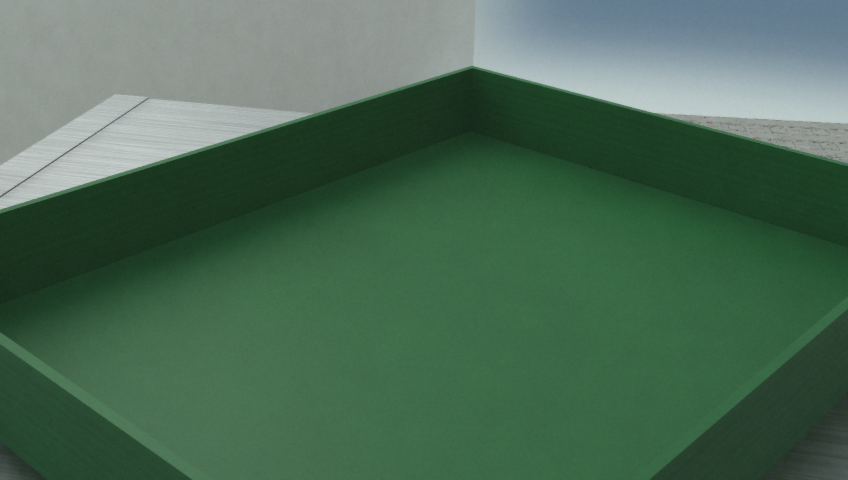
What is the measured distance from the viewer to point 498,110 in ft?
1.30

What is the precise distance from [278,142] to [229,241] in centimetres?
3.8

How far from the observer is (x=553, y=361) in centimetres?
25.9

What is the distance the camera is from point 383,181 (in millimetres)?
361

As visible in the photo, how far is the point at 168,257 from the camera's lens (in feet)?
1.00

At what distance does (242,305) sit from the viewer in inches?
11.08

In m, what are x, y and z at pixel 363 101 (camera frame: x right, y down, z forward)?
(-0.020, -0.046, 0.360)

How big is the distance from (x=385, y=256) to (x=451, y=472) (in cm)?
10.1

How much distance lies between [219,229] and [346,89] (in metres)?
4.26

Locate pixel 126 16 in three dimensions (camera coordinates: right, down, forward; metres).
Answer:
(-0.922, -0.693, 3.330)

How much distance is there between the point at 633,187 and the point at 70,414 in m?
0.21

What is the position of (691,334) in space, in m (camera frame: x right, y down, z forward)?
(0.068, 0.024, 0.272)

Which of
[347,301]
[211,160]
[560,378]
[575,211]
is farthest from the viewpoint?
[575,211]

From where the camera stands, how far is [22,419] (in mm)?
219

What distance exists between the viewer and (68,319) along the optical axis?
0.896 feet

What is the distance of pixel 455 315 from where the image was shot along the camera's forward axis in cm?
27.9

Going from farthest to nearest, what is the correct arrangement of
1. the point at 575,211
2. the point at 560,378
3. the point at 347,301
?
1. the point at 575,211
2. the point at 347,301
3. the point at 560,378

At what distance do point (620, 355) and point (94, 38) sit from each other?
321.4 cm

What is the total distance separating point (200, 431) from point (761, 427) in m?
0.12

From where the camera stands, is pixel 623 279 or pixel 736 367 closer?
pixel 736 367

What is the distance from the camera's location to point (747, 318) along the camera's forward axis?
0.918 feet

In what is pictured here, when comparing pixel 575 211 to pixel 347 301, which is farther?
pixel 575 211
